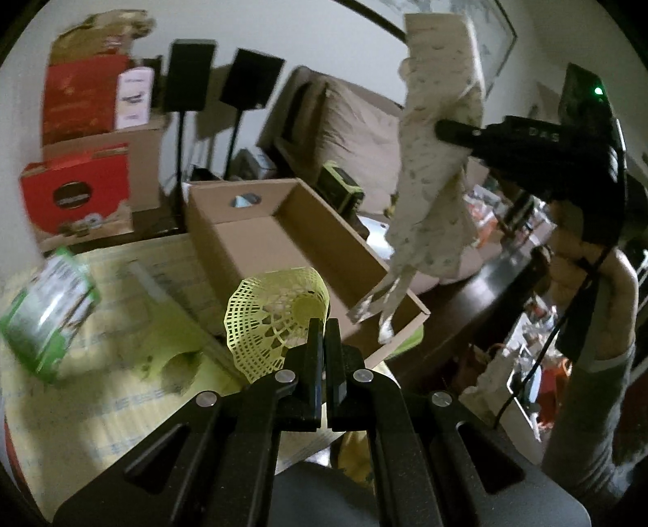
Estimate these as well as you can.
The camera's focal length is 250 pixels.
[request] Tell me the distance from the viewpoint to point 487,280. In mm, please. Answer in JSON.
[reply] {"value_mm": 2092}
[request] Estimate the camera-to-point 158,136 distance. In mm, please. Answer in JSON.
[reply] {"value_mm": 489}
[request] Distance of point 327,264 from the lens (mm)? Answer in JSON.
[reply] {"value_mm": 475}
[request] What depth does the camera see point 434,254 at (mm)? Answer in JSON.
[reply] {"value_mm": 178}
